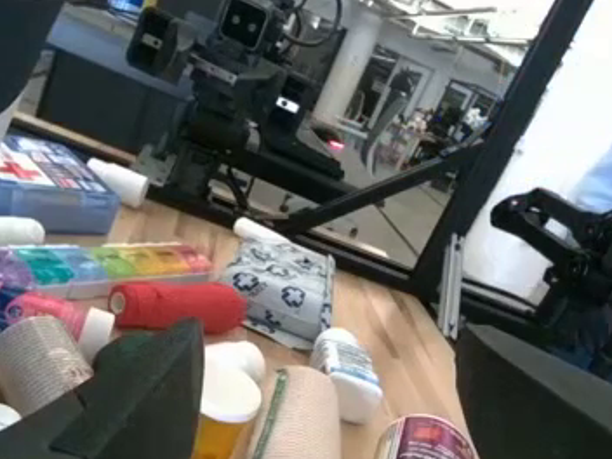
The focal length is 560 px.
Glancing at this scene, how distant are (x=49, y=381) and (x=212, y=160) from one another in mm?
533

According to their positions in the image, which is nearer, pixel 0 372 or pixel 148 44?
pixel 0 372

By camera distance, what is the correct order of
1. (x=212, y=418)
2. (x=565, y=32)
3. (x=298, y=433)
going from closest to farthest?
(x=212, y=418)
(x=298, y=433)
(x=565, y=32)

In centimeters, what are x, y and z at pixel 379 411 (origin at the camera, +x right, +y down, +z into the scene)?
(6.6, 16.5, 50.8)

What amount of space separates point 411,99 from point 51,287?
3762 millimetres

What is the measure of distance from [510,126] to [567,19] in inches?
5.63

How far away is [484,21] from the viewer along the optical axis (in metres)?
4.023

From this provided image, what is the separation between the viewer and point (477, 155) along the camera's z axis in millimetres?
801

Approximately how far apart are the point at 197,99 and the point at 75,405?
0.688 metres

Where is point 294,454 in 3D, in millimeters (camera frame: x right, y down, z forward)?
(-7, 131, 323)

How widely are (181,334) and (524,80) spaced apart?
0.754 metres

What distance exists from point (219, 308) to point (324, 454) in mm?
169

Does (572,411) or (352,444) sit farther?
(352,444)

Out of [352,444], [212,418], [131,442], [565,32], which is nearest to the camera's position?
[131,442]

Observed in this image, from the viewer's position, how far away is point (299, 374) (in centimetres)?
42.4

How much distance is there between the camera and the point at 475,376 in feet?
0.316

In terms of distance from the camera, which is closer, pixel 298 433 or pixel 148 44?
pixel 298 433

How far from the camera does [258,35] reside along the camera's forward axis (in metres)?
0.575

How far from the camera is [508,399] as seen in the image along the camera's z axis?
0.282ft

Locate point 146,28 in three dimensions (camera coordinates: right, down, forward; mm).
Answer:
(-163, -205, 572)

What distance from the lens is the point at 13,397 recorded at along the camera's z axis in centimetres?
29.2

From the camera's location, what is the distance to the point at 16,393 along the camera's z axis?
0.964 ft

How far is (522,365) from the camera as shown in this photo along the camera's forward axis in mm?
84
